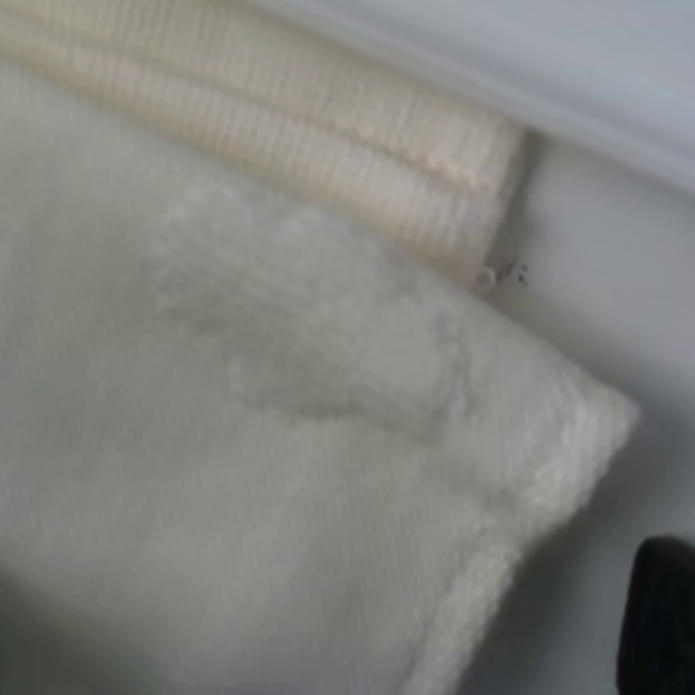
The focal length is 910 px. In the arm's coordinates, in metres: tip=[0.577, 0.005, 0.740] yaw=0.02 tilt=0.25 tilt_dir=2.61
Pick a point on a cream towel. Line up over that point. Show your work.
Cream towel: pixel (181, 470)
Where the gripper would land: (261, 564)
Error right in the picture ≈ -0.011 m
Error up in the picture ≈ 0.013 m
Picture right, in the arm's axes = (cos(yaw), sin(yaw)) = (cos(0.02), sin(0.02)) = (1.000, 0.020)
Picture up, in the arm's axes = (-sin(yaw), cos(yaw)) = (-0.020, 1.000)
Move = error right * picture right + error up * picture up = -0.011 * (1.000, 0.020) + 0.013 * (-0.020, 1.000) = (-0.011, 0.013) m
Target = tip + move = (0.577, 0.005) + (-0.011, 0.013) = (0.566, 0.018) m
Length of the move = sqrt((-0.011)^2 + 0.013^2) = 0.017 m
Already lined up (within 0.02 m)? 0.017 < 0.02, so yes
